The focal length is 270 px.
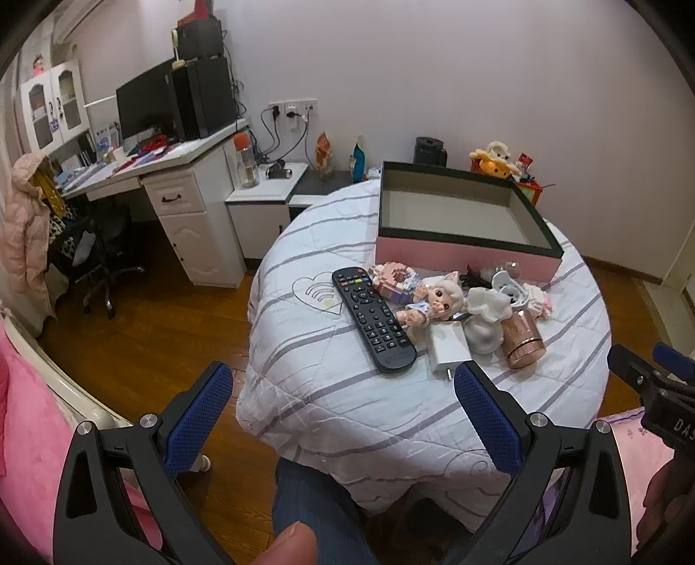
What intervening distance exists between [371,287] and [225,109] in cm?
118.3

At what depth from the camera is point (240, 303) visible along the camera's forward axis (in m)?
1.24

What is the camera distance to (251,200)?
1061 millimetres

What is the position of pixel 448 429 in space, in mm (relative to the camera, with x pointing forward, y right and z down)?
(203, 97, 130)

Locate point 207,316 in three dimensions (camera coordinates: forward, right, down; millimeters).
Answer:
(1192, -650, 150)

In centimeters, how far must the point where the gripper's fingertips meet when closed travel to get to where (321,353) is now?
14.2

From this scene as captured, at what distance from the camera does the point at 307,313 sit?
0.988 feet

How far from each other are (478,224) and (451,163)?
3.134 feet

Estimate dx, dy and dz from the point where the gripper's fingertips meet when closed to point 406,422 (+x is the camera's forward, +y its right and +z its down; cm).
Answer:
(8.2, 5.9, 8.8)

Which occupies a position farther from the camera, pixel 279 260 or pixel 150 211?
pixel 150 211

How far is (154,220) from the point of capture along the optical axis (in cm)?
177.6

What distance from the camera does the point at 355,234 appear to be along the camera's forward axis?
1.309 ft

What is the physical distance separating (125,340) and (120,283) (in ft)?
1.76

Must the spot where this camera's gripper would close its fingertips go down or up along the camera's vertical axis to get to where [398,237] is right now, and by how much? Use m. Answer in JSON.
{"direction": "up", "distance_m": 0.093}

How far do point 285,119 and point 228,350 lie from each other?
1.12 metres

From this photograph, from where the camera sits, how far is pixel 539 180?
109.0 cm

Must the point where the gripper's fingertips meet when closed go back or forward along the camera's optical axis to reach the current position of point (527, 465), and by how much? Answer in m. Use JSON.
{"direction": "back", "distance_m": 0.086}

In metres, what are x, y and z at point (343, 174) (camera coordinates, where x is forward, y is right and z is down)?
(1.253, 0.012, -0.555)

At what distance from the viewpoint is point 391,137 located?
113.2 cm

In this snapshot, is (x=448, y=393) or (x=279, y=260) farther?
(x=279, y=260)

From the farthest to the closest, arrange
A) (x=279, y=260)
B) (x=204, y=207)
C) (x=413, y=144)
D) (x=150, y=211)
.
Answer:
(x=150, y=211)
(x=413, y=144)
(x=204, y=207)
(x=279, y=260)

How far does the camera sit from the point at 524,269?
1.032 feet

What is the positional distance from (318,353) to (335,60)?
124.0 cm

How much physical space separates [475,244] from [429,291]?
103 mm

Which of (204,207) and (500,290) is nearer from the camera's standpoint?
(500,290)

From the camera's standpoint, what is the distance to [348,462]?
0.773 ft

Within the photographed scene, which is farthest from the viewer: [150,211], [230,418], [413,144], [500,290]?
[150,211]
